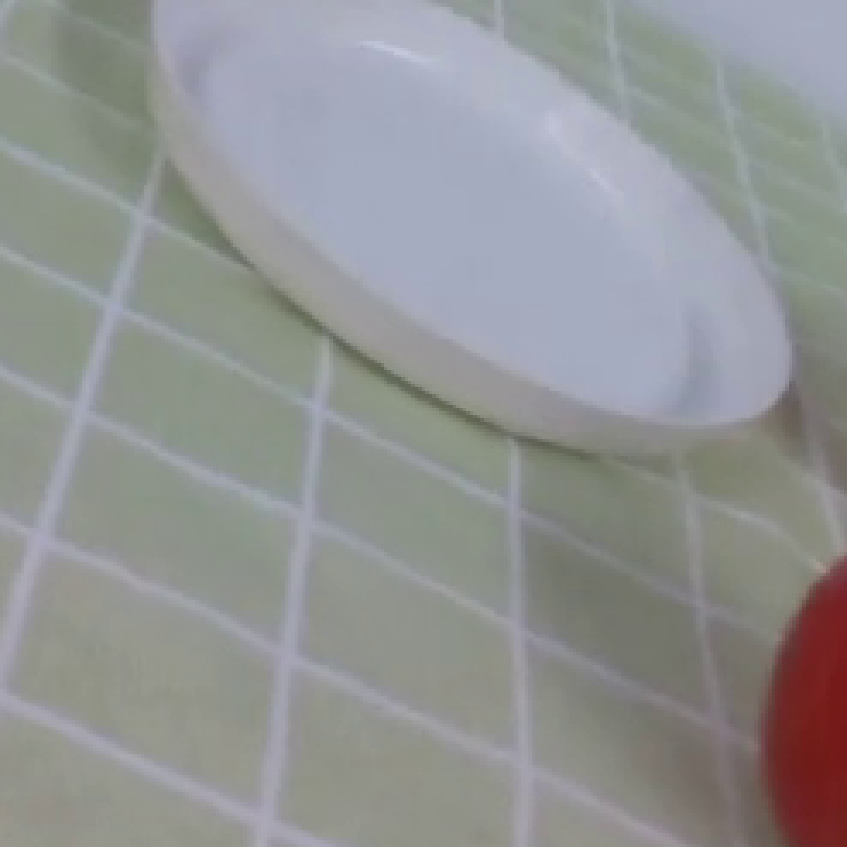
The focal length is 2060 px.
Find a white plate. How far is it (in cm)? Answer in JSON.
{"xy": [402, 169], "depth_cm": 58.4}
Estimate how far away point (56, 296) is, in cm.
45.3
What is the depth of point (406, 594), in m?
0.425
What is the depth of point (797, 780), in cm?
40.3
